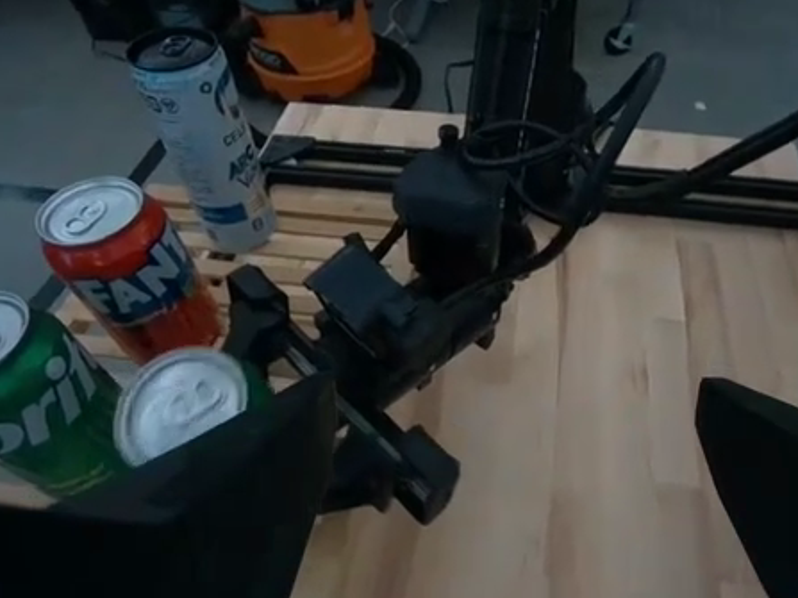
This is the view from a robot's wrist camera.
Where would you grab the slim can at 182,77, its left or right side, to pull it out toward the nearest side edge of the image?
left
If you covered the half of the photo that doesn't show the green aluminium soda can at 195,386, which half would stay visible, left or right?
left
